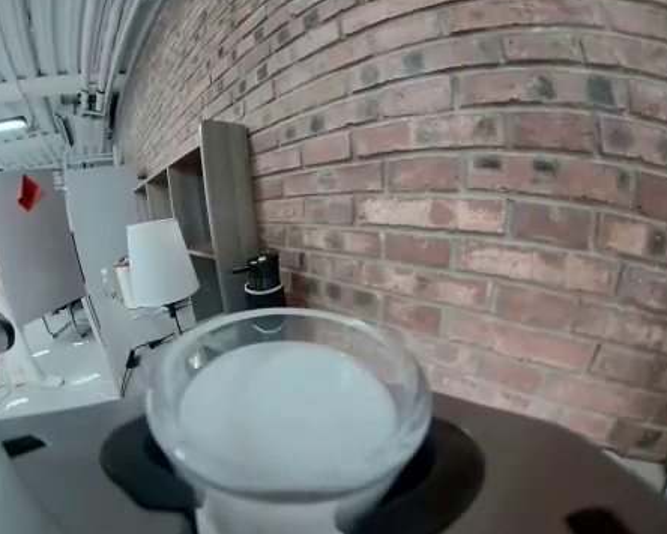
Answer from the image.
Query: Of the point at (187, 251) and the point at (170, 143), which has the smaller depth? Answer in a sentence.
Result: The point at (187, 251) is nearer the lens.
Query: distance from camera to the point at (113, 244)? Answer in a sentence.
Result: The point at (113, 244) sits about 104.6 cm away.
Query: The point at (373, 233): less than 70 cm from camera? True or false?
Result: True
